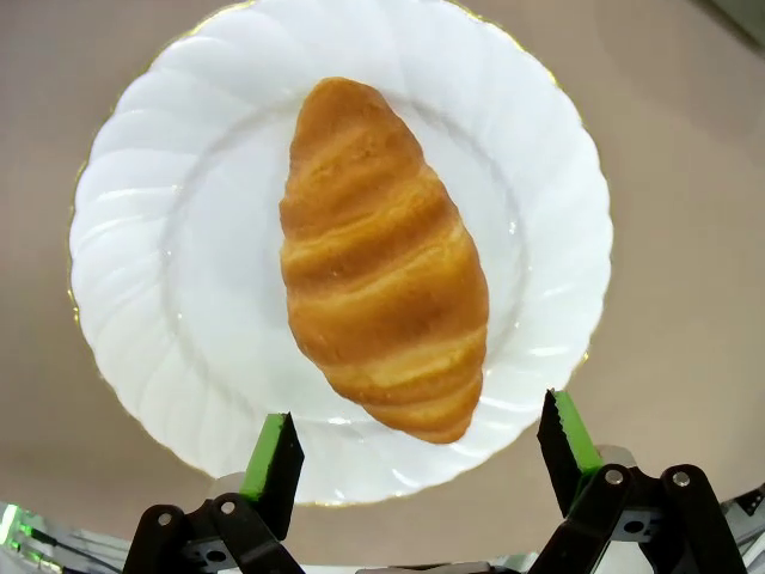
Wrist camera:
Question: Rotating the image by a full turn, which half holds the round white plate @ (154, 240), right or left?
Answer: left

Question: Which side of the frame should the arm head for if it wants to avoid the round white plate @ (154, 240): left or right?
Answer: right

